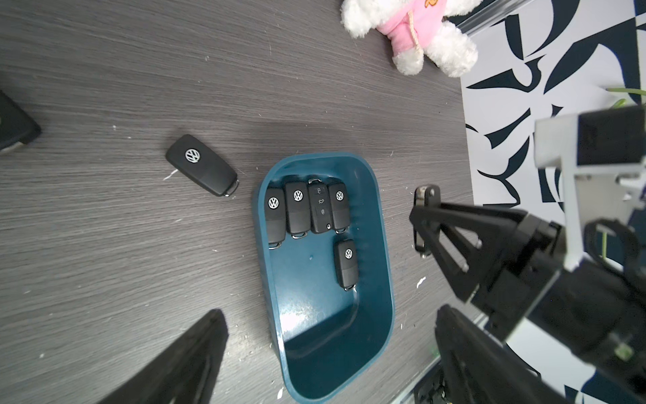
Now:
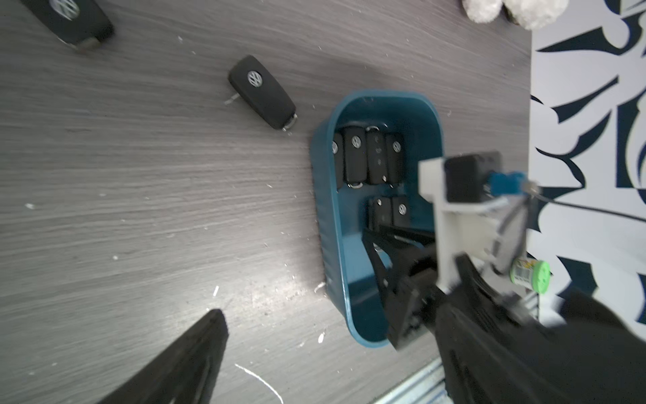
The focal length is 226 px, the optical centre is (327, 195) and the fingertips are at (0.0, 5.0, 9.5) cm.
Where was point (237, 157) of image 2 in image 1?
[179, 228]
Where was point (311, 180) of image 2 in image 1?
[255, 238]
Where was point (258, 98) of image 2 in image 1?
[197, 172]
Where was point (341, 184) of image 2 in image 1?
[284, 237]
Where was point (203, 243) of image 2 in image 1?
[144, 320]
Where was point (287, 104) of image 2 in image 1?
[227, 173]
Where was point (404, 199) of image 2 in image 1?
[350, 243]
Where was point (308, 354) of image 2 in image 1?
out of view
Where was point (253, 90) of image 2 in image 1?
[191, 166]
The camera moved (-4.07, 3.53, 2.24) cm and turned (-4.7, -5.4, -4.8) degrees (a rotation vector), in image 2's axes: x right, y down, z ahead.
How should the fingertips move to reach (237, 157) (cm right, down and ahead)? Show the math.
Match in image 1: (179, 228)
Lens distortion: small, but non-square pixels can throw off triangulation
Depth by eye ≈ 21.9 cm
Right of the camera ≈ -8.7 cm
Down from the camera ≈ -3.4 cm
From the fingertips = (right, down, depth) − fingertips = (-8.7, -3.4, 21.9) − (0.0, 5.0, 9.5) = (-8.7, -8.4, 12.4) cm
Would closing now pinch that exact spot? no
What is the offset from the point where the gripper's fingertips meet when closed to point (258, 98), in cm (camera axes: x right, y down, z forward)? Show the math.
Match in image 1: (197, 172)
Lens distortion: small, but non-square pixels can throw off triangulation
Depth by eye ≈ 21.2 cm
Right of the camera ≈ -6.5 cm
Down from the camera ≈ -8.5 cm
From the fingertips = (right, down, depth) − fingertips = (-6.5, -8.5, 21.2) − (0.0, 5.0, 9.5) = (-6.5, -13.5, 11.7) cm
Would closing now pinch that exact spot? no
